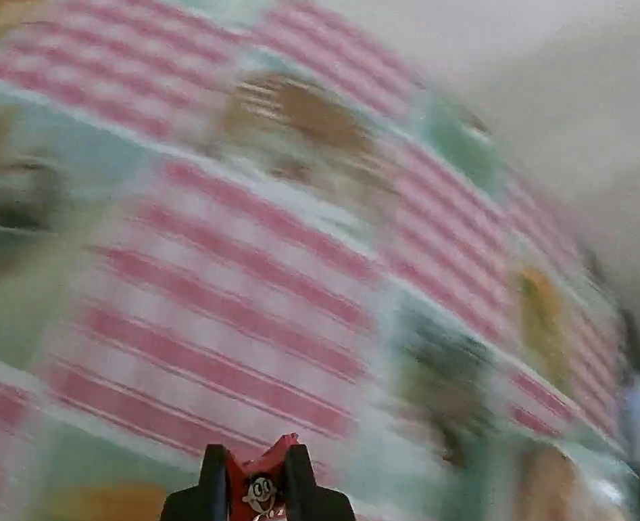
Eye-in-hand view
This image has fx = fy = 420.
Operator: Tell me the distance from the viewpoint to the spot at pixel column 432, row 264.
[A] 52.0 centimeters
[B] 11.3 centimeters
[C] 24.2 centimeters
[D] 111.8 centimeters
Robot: C
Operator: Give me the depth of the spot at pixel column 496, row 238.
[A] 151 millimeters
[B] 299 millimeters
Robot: B
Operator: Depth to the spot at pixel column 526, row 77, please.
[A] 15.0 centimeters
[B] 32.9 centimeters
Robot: B
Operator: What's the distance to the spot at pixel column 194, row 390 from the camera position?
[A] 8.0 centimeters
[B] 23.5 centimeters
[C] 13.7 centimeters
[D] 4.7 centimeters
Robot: C
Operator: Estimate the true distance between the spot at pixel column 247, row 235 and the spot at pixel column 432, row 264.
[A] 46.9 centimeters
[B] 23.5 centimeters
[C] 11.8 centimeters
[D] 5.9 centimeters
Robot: C
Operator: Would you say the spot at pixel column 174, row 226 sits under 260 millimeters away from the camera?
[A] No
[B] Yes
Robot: B
